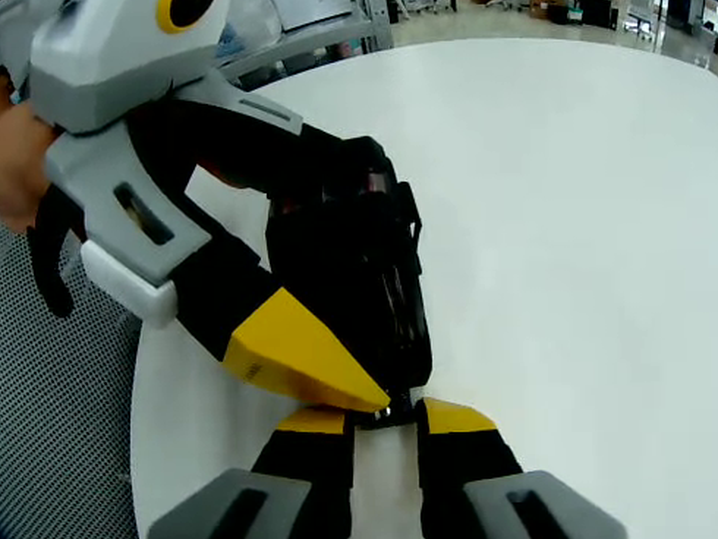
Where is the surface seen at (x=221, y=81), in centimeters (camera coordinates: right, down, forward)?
(-6.9, -9.0, 12.0)

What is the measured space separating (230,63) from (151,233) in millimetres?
929

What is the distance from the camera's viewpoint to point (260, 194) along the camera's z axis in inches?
9.21

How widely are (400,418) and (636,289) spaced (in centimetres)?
14.2

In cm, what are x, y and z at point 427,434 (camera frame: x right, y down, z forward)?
(1.9, 4.9, 8.1)

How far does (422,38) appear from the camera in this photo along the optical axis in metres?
2.326

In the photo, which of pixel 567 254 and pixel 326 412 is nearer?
pixel 326 412

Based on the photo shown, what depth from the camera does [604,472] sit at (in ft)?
0.263

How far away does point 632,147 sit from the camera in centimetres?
17.1

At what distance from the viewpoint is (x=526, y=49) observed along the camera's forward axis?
31.2 centimetres

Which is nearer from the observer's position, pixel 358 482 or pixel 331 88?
pixel 358 482

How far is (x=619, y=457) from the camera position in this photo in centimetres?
8.1

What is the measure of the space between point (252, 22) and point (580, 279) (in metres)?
0.979

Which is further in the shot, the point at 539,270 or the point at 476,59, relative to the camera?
the point at 476,59

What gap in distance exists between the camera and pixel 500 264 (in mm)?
151

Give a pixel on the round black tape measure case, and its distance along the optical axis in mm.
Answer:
[353,246], 85 mm

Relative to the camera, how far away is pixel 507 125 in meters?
0.213

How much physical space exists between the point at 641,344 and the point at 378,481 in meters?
0.142
